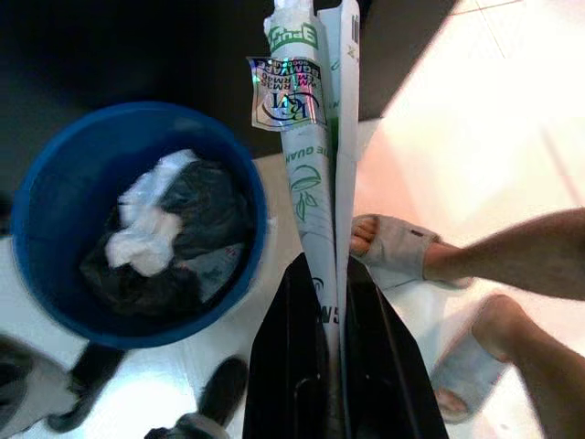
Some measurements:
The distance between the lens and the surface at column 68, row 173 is 492 millimetres.
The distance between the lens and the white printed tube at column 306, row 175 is 85 millimetres.
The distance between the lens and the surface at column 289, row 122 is 97 millimetres.
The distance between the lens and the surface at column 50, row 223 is 493 millimetres.
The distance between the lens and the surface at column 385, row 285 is 689 millimetres.
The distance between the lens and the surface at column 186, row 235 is 516 millimetres.
